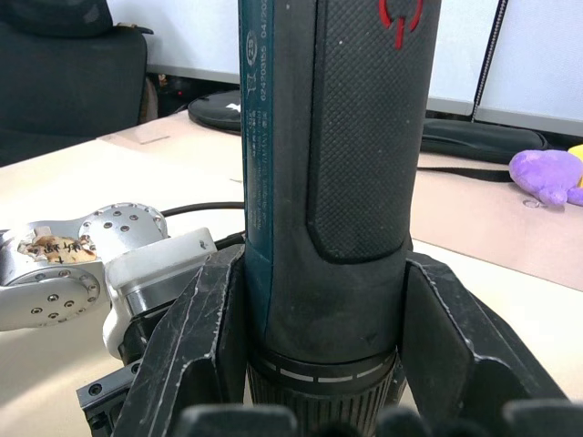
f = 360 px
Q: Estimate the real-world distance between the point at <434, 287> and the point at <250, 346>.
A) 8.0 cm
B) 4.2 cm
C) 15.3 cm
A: B) 4.2 cm
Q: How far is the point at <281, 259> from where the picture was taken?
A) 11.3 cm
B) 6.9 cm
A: B) 6.9 cm
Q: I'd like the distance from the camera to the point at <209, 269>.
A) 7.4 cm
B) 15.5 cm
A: A) 7.4 cm
